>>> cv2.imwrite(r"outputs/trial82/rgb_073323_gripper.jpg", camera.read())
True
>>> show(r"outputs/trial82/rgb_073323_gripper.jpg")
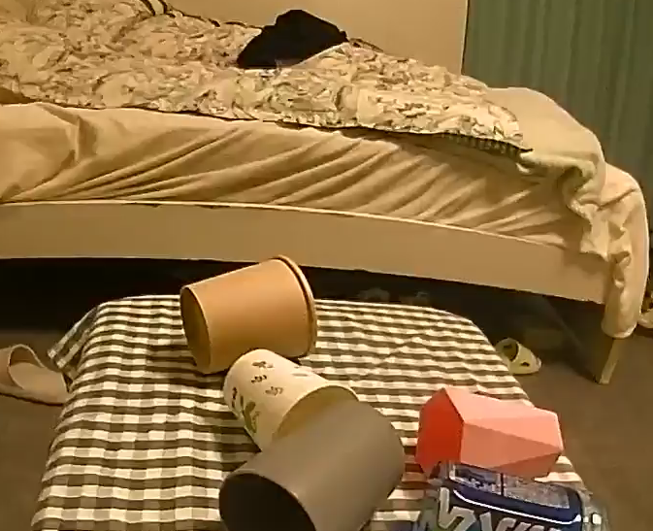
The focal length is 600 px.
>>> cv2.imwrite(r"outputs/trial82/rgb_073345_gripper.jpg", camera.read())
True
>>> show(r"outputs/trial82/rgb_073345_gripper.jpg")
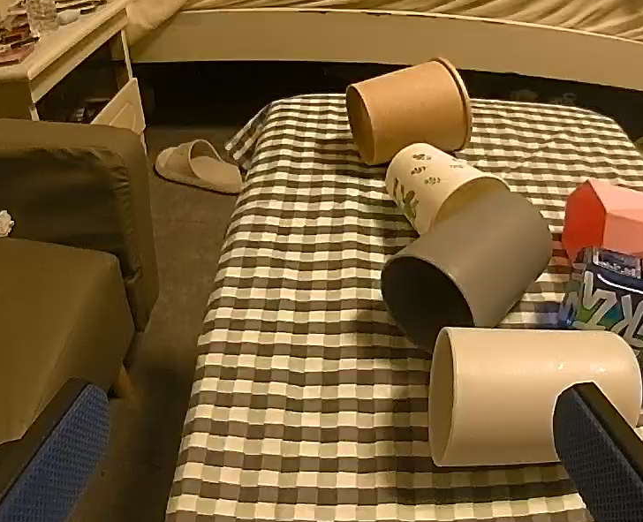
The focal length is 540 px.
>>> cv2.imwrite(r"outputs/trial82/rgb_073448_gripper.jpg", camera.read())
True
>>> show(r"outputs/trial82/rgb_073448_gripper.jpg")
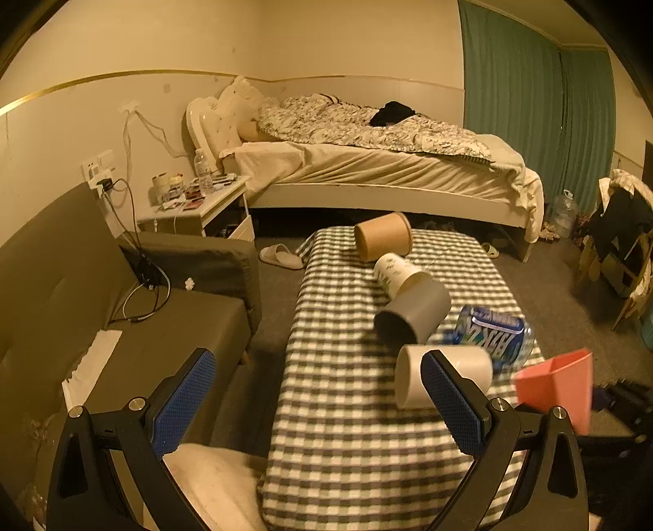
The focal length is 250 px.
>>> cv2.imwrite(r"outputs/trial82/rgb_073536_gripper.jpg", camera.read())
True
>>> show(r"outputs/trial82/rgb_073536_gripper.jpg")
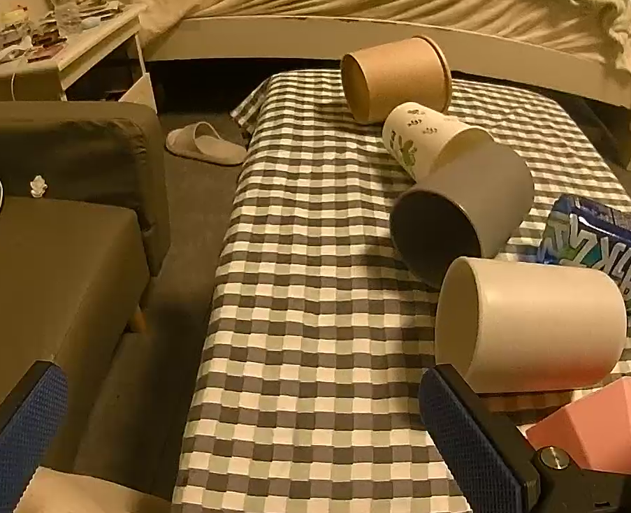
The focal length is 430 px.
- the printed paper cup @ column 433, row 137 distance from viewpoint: 30 cm
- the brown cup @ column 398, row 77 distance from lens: 37 cm
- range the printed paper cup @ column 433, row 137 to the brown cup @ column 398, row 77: 11 cm
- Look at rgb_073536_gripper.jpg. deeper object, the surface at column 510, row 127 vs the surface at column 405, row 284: the surface at column 510, row 127
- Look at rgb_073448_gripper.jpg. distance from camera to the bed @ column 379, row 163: 116 cm
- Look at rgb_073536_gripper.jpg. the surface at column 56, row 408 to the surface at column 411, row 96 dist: 38 cm
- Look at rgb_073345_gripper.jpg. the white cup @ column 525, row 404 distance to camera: 23 cm
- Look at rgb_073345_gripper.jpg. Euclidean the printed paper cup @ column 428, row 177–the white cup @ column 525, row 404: 19 cm
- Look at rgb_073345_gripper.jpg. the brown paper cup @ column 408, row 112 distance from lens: 43 cm
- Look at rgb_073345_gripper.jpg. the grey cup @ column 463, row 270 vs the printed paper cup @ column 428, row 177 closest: the grey cup
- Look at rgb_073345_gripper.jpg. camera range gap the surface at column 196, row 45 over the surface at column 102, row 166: 64 cm
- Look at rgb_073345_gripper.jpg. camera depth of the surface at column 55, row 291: 65 cm
